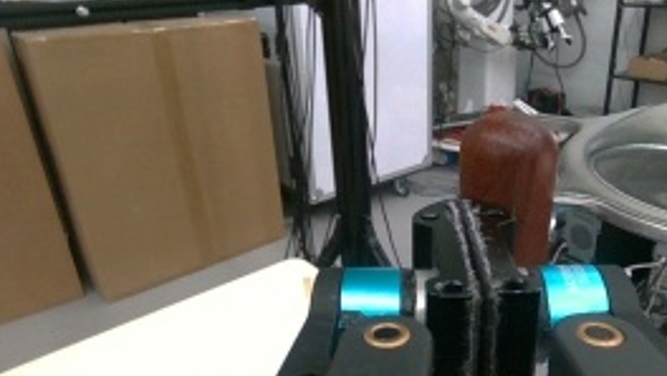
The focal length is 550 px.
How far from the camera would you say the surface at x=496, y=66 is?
3.14 m
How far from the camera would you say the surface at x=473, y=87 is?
3.21 m
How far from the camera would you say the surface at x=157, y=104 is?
1.97 m
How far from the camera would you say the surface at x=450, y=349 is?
0.08 m
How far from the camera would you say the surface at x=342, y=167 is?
1.61 m
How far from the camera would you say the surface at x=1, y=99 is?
1.79 m
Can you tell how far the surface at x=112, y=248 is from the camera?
2.00 m
